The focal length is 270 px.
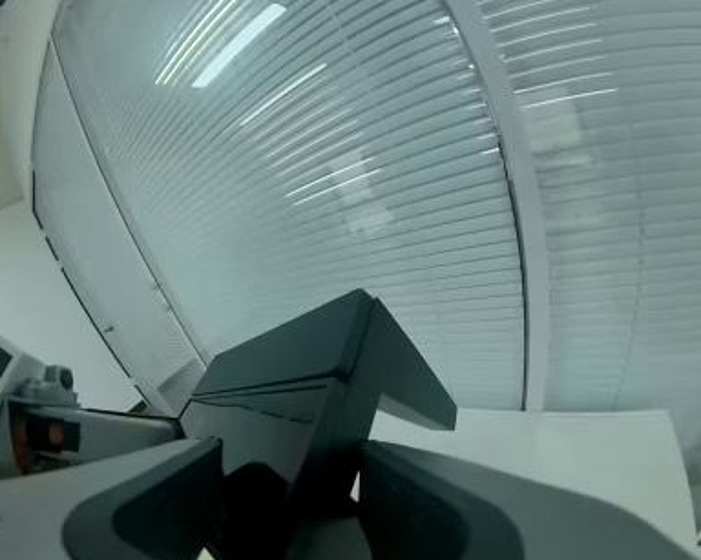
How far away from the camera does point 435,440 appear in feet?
1.552

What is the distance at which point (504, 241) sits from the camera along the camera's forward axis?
0.420 m

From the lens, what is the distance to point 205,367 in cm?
100.3

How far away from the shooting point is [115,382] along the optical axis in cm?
208.5

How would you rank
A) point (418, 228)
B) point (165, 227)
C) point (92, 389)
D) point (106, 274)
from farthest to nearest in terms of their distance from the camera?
point (92, 389) > point (106, 274) > point (165, 227) > point (418, 228)

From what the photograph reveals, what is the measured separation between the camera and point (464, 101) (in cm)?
35.8

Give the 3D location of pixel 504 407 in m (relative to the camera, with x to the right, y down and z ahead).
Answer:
(0.340, 0.262, 0.533)

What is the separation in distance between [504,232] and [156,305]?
1.205m

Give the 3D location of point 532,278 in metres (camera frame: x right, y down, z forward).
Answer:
(0.266, -0.008, 0.382)

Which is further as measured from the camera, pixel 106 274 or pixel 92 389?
pixel 92 389

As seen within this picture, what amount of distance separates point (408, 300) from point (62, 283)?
318.3 cm

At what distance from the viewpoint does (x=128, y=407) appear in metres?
2.124

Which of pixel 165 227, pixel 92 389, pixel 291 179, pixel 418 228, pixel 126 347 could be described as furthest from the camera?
pixel 92 389

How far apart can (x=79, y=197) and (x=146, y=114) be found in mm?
847

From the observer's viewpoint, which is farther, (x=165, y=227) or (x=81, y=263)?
(x=81, y=263)

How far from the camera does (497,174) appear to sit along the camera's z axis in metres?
0.384

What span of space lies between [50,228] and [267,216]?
2.492 meters

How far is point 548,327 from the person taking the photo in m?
0.394

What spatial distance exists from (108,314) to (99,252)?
0.647 meters

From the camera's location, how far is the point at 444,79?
0.354 meters

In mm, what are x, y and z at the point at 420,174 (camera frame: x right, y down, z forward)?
(112, -166, 430)

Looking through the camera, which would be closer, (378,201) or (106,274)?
(378,201)

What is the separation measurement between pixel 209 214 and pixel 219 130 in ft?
0.710
